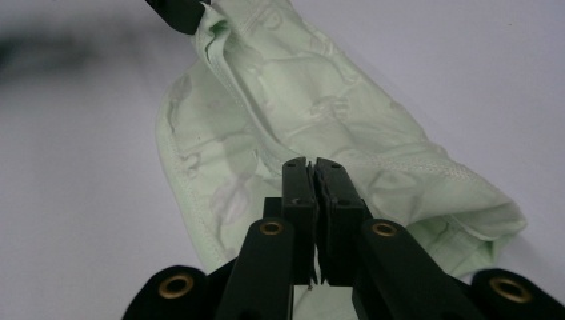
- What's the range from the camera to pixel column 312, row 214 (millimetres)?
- Maybe 73 mm.
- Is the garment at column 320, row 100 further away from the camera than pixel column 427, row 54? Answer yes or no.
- no
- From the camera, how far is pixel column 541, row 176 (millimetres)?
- Depth: 146 mm.
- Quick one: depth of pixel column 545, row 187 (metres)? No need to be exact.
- Its depth is about 0.14 m.
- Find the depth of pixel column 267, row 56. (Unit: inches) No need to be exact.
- It's 7 in away.
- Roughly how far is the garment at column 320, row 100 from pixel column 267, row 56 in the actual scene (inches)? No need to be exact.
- About 2 in.
